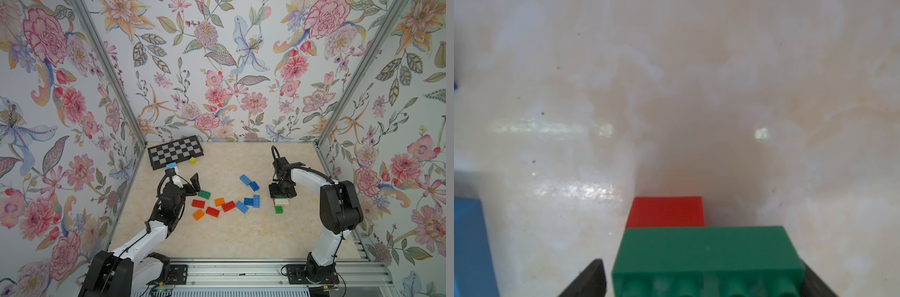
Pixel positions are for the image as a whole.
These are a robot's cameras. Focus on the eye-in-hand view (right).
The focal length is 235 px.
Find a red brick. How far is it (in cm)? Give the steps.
Location: (665, 211)
Opposite edges: (629, 212), (703, 211)
Span in pixels = √((703 - 629)² + (212 - 211)²) = 74 px
True span ≈ 3.2 cm
Distance from the camera = focal length × true span / span in pixels = 235 × 3.2 / 74 = 10.2 cm
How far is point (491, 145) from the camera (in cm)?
10.0
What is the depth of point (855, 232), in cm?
12.5
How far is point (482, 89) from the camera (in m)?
0.092
